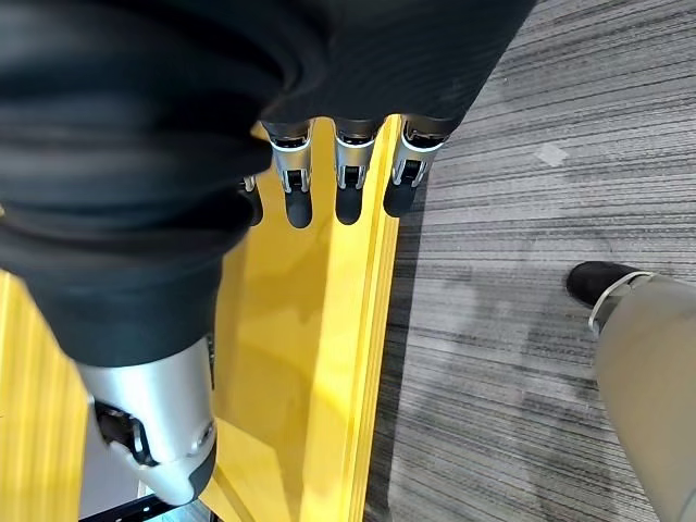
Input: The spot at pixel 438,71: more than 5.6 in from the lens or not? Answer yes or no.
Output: No
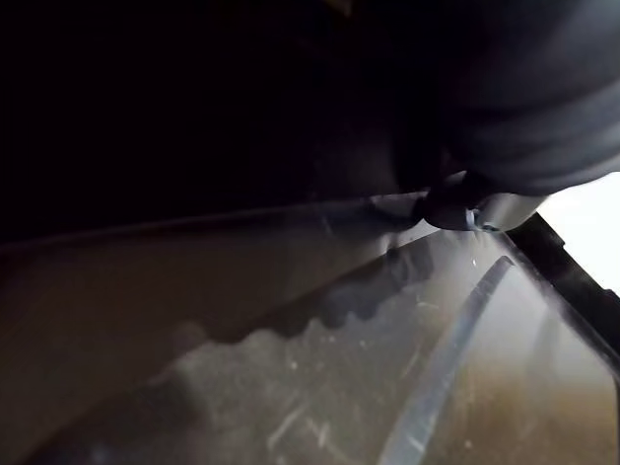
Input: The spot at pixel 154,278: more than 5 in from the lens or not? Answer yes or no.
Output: No
